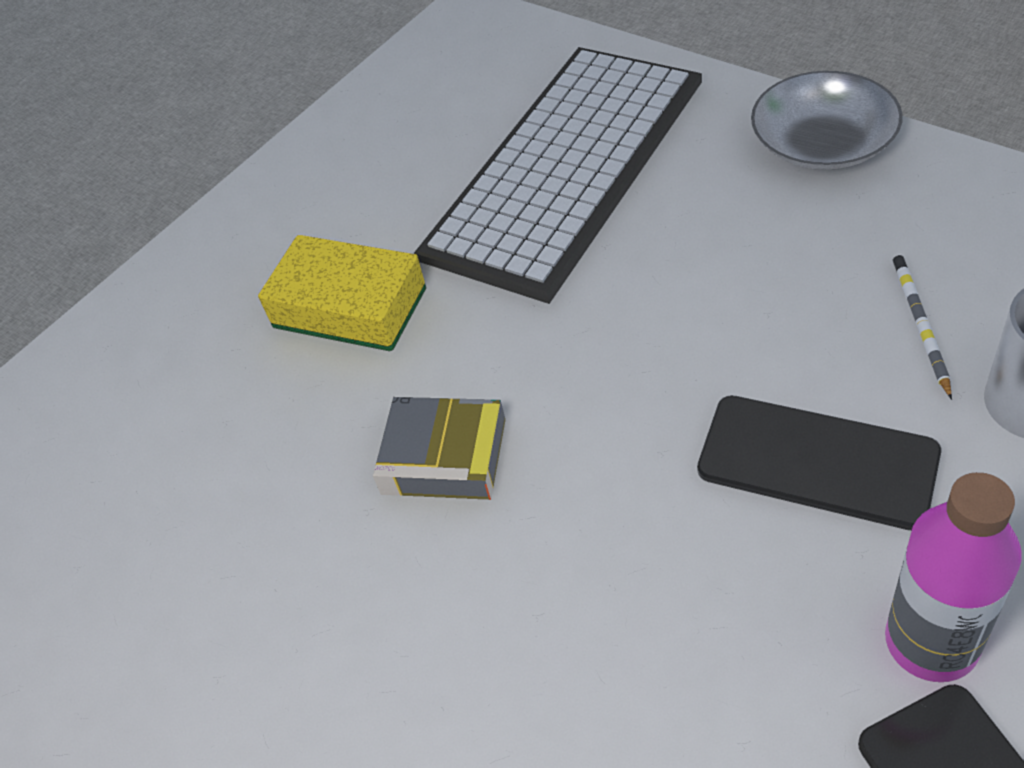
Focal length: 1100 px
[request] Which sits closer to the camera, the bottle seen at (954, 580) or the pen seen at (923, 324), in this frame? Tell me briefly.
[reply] the bottle
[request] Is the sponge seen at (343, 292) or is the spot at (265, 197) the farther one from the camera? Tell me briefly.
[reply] I think the spot at (265, 197).
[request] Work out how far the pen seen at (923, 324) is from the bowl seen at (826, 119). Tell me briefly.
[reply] My estimate is 25.0 centimeters.
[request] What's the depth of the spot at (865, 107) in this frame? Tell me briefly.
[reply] 96.4 centimeters or so.
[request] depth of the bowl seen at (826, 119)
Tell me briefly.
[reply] I'd say 97.3 centimeters.
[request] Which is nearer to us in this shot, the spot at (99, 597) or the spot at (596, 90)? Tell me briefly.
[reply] The nearer one is the spot at (99, 597).
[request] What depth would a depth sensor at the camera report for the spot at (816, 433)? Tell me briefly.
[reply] It's 76.7 centimeters away.
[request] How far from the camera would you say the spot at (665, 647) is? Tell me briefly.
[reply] 69.5 centimeters from the camera.
